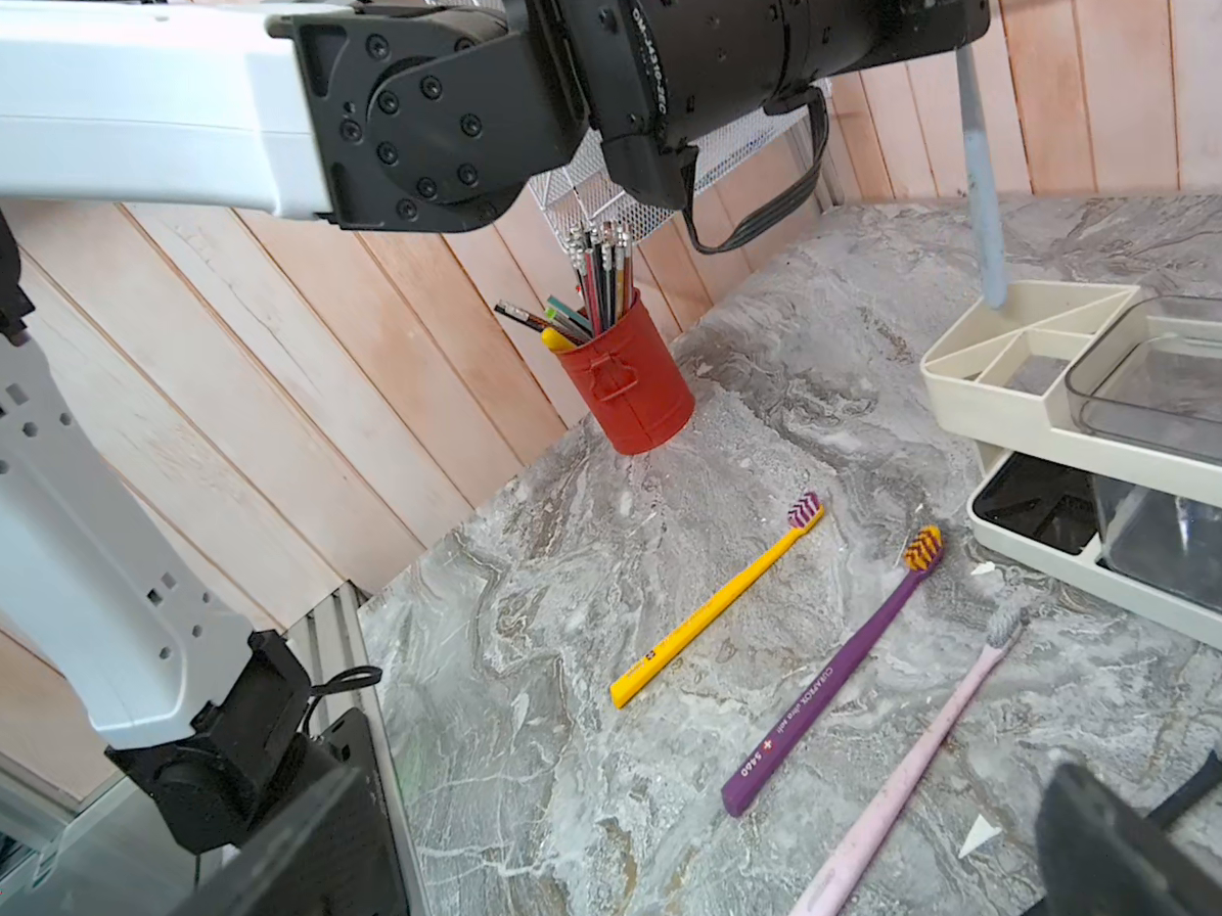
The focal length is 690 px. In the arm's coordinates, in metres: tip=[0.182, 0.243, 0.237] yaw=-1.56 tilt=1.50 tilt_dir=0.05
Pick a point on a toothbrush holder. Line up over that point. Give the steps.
Toothbrush holder: pixel (1001, 428)
Going straight down, the gripper lands: below the image
Gap right in the image ≈ 0.085 m
Gap up in the image ≈ 0.218 m
Image right, in the arm's axes = (cos(yaw), sin(yaw)) = (cos(-1.56), sin(-1.56)) = (0.011, -1.000)
Image up, in the arm's axes = (-sin(yaw), cos(yaw)) = (1.000, 0.011)
Move = gap right × image right + gap up × image up = 0.085 × (0.011, -1.000) + 0.218 × (1.000, 0.011) = (0.219, -0.083) m
New position = tip + move = (0.182, 0.243) + (0.219, -0.083) = (0.401, 0.160) m
Length of the move = √(0.219² + (-0.083)²) = 0.234 m
Lined up already (within 0.02 m)? 0.234 ≥ 0.02, so no
